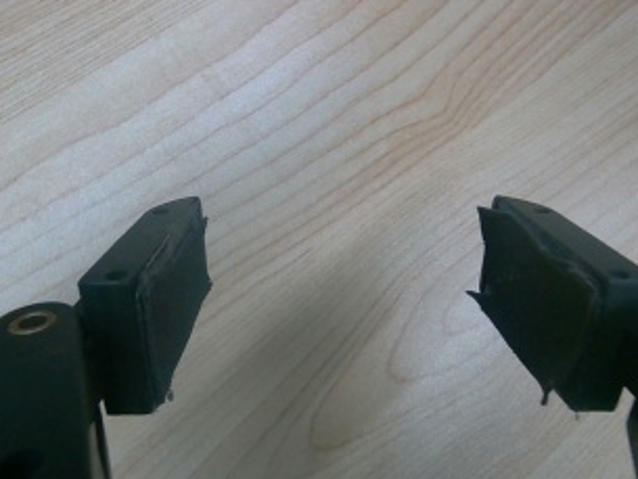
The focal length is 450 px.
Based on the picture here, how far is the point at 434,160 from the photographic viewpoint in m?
0.148

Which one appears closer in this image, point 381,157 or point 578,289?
point 578,289

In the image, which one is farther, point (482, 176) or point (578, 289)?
point (482, 176)

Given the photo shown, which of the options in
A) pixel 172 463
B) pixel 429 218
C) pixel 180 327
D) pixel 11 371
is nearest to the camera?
pixel 11 371

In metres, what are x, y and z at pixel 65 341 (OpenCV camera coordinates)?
(-0.037, 0.015, 0.066)

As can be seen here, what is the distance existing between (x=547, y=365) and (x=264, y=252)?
0.081 meters

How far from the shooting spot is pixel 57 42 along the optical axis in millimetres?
141

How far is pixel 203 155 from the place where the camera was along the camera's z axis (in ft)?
0.457

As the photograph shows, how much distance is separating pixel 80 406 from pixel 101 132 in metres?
0.104

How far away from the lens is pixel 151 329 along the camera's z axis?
0.243ft

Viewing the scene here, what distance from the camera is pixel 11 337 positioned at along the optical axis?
6.6cm

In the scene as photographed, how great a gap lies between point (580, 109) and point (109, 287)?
0.526 ft

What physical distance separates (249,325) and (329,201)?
4.4 centimetres

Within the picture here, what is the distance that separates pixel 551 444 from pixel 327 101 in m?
0.126

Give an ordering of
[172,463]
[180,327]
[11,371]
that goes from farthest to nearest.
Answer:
[172,463], [180,327], [11,371]

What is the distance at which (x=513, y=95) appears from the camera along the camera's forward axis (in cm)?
15.6

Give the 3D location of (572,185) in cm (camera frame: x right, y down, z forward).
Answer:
(8.5, -1.8, 15.2)

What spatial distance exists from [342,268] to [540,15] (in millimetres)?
119

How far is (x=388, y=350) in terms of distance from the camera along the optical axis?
13.4cm

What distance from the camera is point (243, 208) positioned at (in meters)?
0.138

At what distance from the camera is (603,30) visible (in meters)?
0.165

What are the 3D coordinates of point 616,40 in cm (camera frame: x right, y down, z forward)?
(10.8, -7.2, 16.5)
